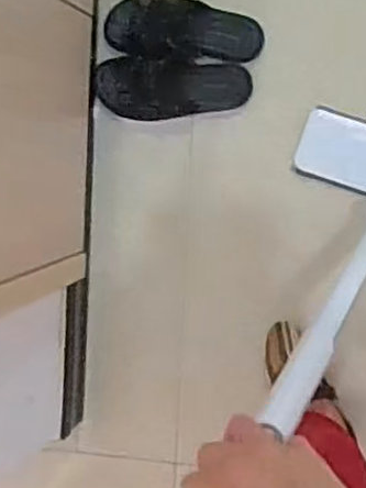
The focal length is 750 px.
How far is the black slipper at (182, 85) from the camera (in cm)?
118.5
